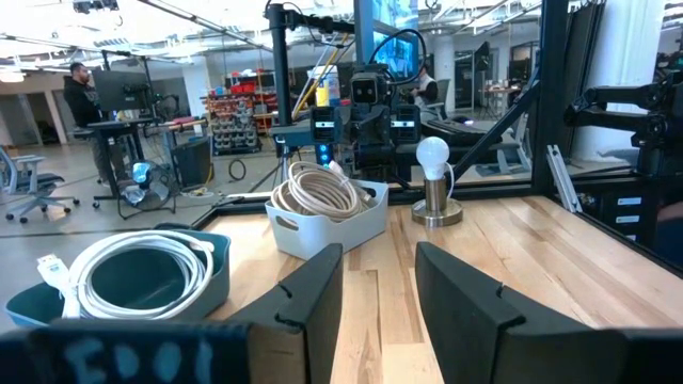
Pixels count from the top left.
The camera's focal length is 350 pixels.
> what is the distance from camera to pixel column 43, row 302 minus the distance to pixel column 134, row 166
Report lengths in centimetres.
roughly -295.3 centimetres
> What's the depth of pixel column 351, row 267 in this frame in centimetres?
roughly 40.4 centimetres
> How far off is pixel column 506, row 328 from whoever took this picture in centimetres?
roughly 5.7 centimetres
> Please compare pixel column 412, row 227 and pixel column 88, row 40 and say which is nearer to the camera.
pixel column 412, row 227
